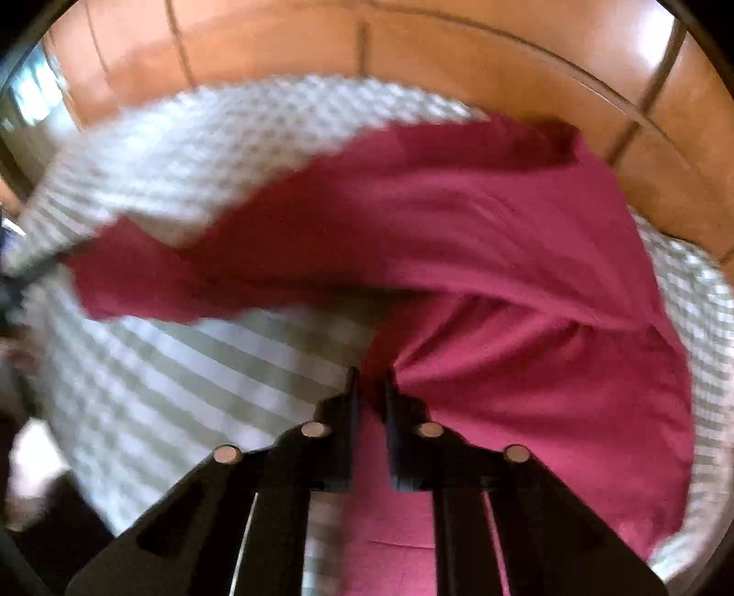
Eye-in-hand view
please estimate depth for the spot at pixel (514, 202)
Report lengths in cm. Digits only. 18.1
please estimate depth for the spot at pixel (448, 371)
Report lengths in cm. Digits only. 15.0
please estimate depth for the spot at pixel (337, 211)
Report lengths in cm. Digits only. 18.3
please estimate depth for the spot at pixel (124, 348)
Report lengths in cm. Digits only. 17.1
please estimate depth for the spot at pixel (447, 206)
Report lengths in cm. Digits only. 18.0
